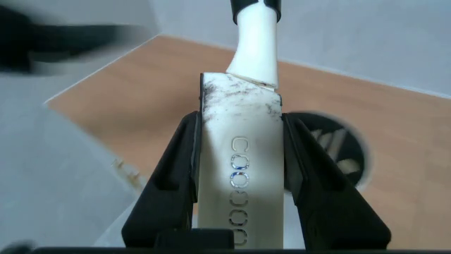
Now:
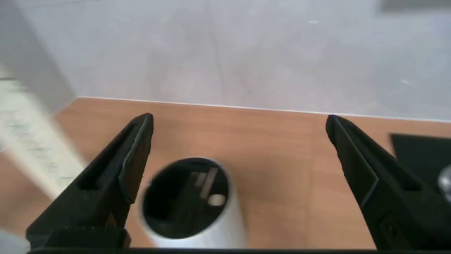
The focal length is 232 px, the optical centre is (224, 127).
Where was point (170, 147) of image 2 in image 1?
hidden
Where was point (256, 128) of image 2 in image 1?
[357, 100]
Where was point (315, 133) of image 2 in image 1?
[437, 120]
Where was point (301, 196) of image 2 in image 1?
[412, 188]
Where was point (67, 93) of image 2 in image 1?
[154, 27]
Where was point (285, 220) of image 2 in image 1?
[388, 209]
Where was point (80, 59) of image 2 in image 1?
out of view
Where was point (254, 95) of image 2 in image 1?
[364, 61]
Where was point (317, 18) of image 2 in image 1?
out of view
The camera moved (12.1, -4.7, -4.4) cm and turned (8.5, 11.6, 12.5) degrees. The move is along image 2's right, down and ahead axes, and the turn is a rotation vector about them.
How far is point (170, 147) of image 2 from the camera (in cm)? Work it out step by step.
Same point in image 1: hidden, so can't triangulate
Estimated depth ≈ 78.1 cm
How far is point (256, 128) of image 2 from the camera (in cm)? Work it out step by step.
Same point in image 1: (357, 100)
Lens distortion: small
With the camera's turn undone = (357, 100) rotated by (-8.5, -11.6, -12.5) degrees = (295, 115)
Parallax in x = 295 - 256 = 39 px
Pixels from centre = 295 - 224 = 71 px
Depth = (focal length · move right - pixels from centre · move ahead) / parallax = (232 · 12.1 - 71 · (-4.4)) / 39 = (2807.2 - (-312.4)) / 39 = 3119.6 / 39 = 80.0 cm
